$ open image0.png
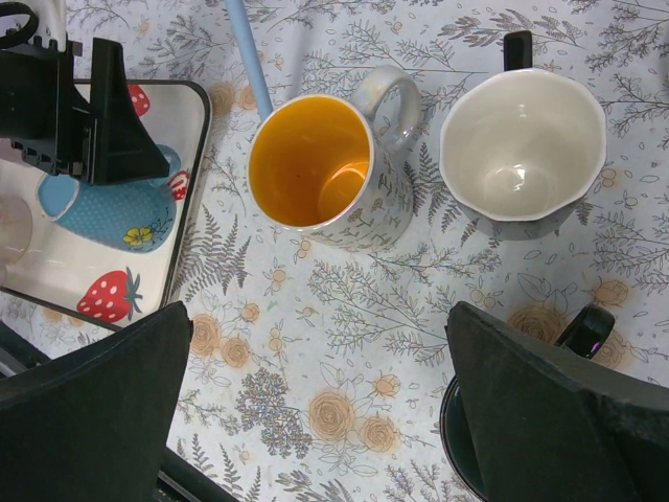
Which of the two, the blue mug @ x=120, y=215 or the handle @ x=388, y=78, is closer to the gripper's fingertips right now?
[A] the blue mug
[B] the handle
B
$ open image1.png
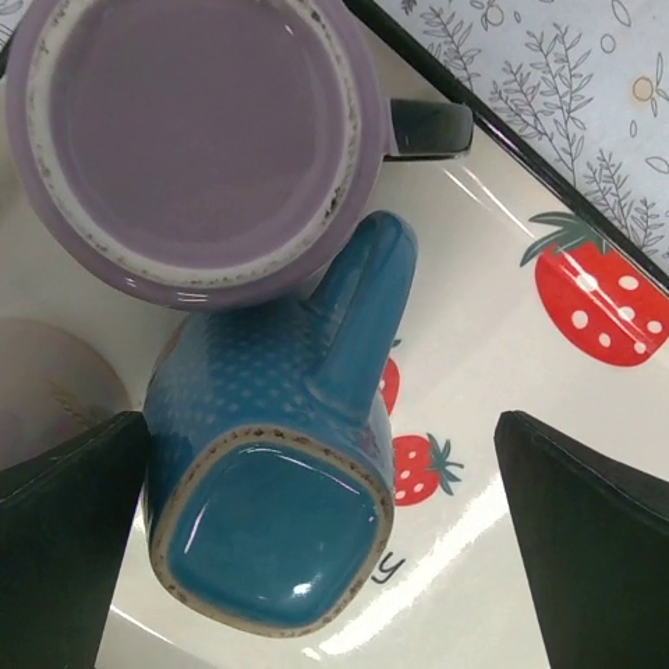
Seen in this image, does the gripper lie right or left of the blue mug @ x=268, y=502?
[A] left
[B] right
B
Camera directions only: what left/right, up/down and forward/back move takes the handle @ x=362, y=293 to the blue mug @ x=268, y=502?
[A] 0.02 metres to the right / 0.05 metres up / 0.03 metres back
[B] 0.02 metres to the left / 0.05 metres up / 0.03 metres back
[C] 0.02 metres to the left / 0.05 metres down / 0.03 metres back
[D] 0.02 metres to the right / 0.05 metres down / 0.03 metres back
C
